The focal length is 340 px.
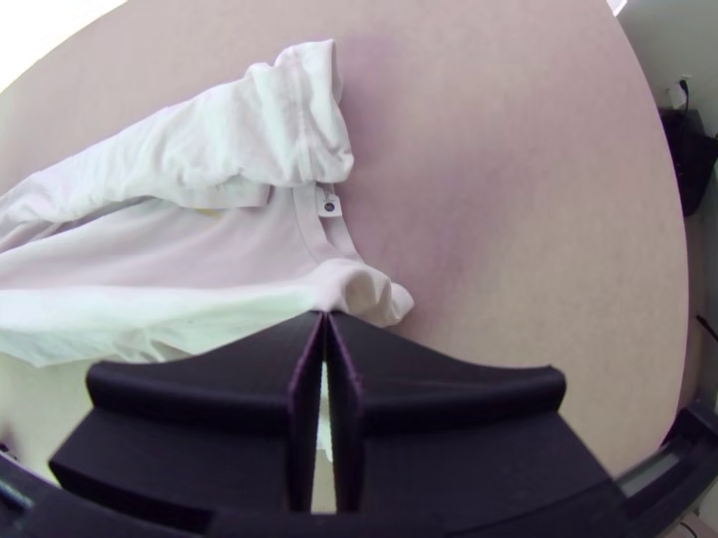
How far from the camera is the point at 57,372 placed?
0.856 feet

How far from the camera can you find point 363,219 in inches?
8.98

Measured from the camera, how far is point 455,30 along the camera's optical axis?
0.22 meters

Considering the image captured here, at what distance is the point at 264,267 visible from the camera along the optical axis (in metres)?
0.22

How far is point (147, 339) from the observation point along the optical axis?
7.67 inches

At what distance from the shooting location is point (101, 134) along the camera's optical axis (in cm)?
25.1

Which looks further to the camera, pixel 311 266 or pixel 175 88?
pixel 175 88

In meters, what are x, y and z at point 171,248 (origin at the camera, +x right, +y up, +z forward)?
(-0.135, 0.012, 0.221)

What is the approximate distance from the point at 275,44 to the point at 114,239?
0.687 feet

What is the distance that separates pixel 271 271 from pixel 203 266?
0.164ft

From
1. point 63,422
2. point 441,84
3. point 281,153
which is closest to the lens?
point 281,153

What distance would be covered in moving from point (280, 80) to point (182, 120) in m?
0.08

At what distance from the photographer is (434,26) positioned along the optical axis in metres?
0.22

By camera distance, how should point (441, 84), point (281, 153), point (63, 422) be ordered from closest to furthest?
point (281, 153)
point (441, 84)
point (63, 422)

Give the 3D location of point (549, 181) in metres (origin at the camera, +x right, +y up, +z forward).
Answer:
(0.140, 0.058, 0.215)

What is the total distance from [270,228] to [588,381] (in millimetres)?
266

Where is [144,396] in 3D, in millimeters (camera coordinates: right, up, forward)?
(-27, -18, 36)

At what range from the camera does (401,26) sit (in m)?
0.22

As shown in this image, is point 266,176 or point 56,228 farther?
point 56,228

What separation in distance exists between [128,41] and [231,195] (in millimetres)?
261

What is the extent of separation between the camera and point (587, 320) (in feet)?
0.70

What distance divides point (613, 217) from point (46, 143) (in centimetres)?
58.5
